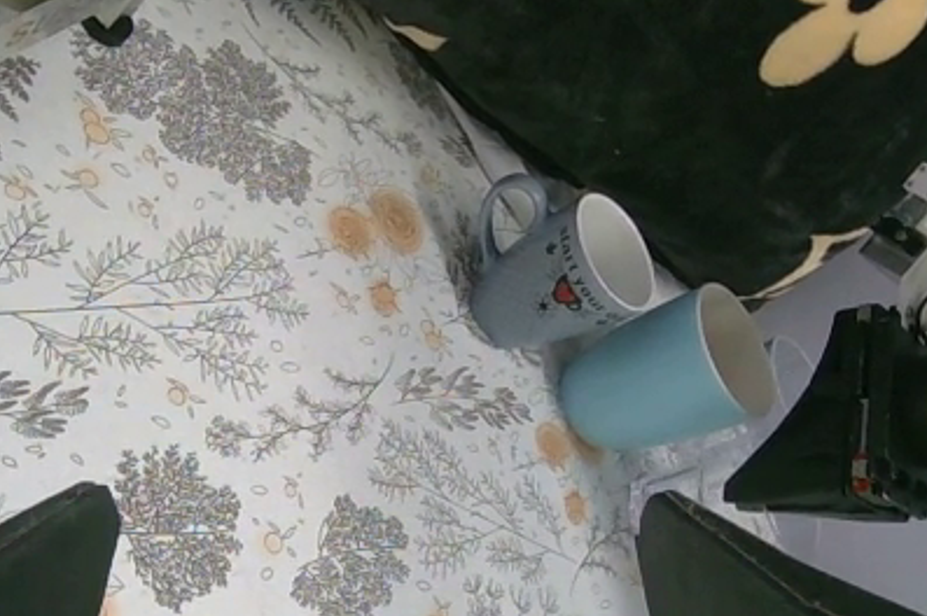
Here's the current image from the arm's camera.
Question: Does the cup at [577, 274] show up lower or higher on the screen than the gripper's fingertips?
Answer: The cup at [577, 274] is higher in the photo.

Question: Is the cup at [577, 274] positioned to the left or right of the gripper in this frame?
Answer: The answer is right.

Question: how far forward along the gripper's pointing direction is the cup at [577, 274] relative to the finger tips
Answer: Close to 26.4 centimetres.

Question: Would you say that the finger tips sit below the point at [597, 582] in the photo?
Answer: No.

